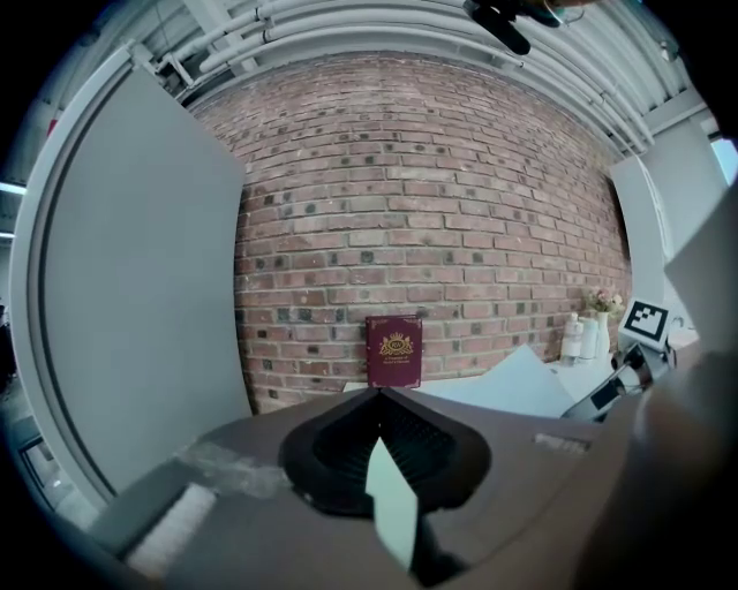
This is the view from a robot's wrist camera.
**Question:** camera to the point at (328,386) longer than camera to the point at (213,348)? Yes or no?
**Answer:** Yes.

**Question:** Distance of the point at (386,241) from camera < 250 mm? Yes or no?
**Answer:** No.

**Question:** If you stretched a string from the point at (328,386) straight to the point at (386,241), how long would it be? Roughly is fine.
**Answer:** About 510 mm.

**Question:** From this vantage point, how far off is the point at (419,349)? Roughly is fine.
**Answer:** About 479 mm.

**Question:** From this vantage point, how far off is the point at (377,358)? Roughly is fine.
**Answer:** About 477 mm.

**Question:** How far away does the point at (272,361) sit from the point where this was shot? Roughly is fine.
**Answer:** About 537 mm.

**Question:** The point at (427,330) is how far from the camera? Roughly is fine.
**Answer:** About 525 mm.

